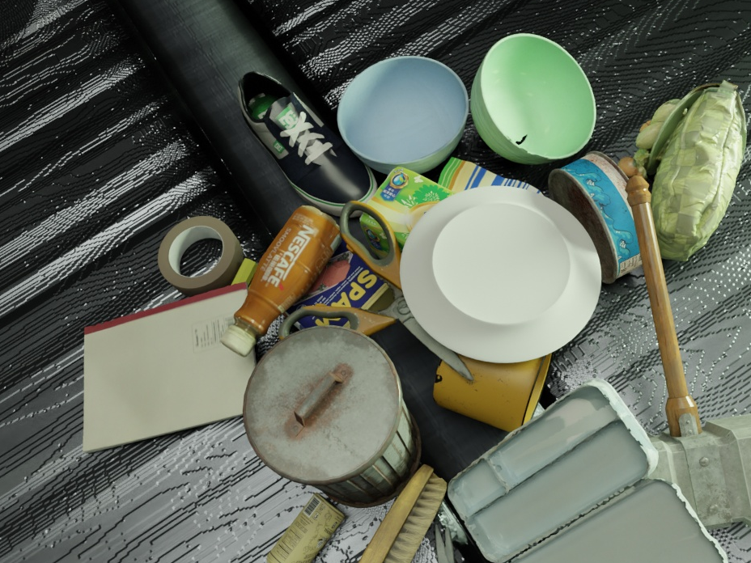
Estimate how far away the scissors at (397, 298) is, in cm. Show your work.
Opposite edges: (299, 303), (473, 381)
Physical size across the view ≈ 18.5 cm
Size in pixels = √((473 − 299)² + (381 − 303)²) = 191 px
Focal length ≈ 740 px
Depth = focal length × physical size ÷ size in pixels = 740 × 18.5 ÷ 191 = 71.7 cm
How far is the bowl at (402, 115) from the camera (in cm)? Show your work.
Opposite edges: (337, 114), (468, 114)
Physical size across the view ≈ 15.4 cm
Size in pixels = 468 − 337 = 131 px
Depth = focal length × physical size ÷ size in pixels = 740 × 15.4 ÷ 131 = 87.0 cm
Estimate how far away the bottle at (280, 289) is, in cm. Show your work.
Opposite edges: (326, 213), (231, 350)
Physical size across the view ≈ 17.2 cm
Size in pixels = √((326 − 231)² + (350 − 213)²) = 167 px
Depth = focal length × physical size ÷ size in pixels = 740 × 17.2 ÷ 167 = 76.2 cm
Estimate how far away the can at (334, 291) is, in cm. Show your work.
Opposite edges: (360, 258), (294, 331)
Physical size across the view ≈ 10.7 cm
Size in pixels = √((360 − 294)² + (331 − 258)²) = 98 px
Depth = focal length × physical size ÷ size in pixels = 740 × 10.7 ÷ 98 = 80.8 cm
